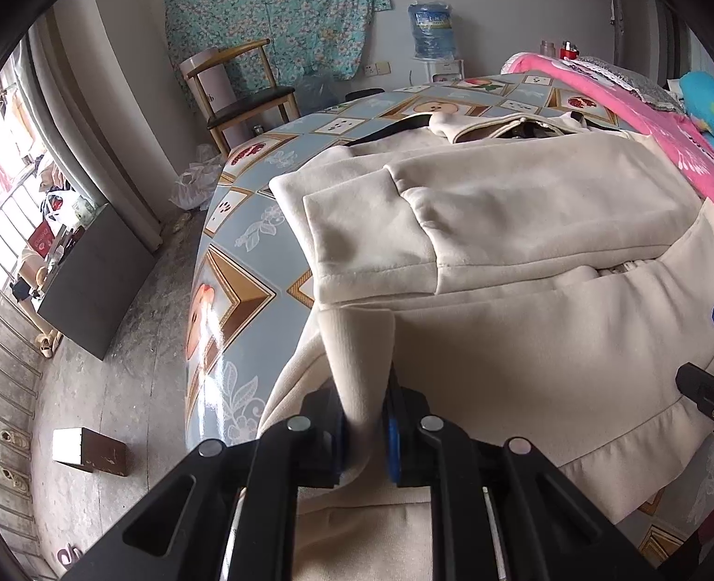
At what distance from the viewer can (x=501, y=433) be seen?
0.316 feet

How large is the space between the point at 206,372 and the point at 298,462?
0.135m

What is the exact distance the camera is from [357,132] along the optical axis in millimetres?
334

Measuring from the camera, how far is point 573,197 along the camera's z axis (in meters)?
0.172

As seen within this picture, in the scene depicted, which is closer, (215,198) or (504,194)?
(504,194)

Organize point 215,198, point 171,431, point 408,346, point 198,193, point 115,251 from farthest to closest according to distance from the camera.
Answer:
point 198,193 → point 115,251 → point 171,431 → point 215,198 → point 408,346

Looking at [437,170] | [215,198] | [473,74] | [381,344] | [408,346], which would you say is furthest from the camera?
[473,74]

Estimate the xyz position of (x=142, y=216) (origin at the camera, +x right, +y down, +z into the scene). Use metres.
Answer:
(-1.068, -0.382, 1.099)

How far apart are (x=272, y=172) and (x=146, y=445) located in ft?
2.879

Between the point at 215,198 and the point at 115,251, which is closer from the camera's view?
the point at 215,198

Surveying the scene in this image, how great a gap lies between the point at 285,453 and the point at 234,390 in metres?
0.106

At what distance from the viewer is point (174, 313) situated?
0.893 m

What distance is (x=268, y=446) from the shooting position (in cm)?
6.4

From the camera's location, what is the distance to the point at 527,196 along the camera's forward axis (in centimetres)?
18.3

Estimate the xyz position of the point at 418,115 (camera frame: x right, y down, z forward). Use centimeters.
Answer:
(6.9, -19.9, 27.5)

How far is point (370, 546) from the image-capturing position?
0.265 feet

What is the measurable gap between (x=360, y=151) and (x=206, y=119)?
1664 millimetres

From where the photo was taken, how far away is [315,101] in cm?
137.3

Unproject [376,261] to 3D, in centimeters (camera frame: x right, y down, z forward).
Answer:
(1.0, -1.5, 15.1)

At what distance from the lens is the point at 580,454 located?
0.254ft

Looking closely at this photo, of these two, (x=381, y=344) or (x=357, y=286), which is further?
(x=357, y=286)

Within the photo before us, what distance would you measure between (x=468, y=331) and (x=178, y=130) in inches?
67.99
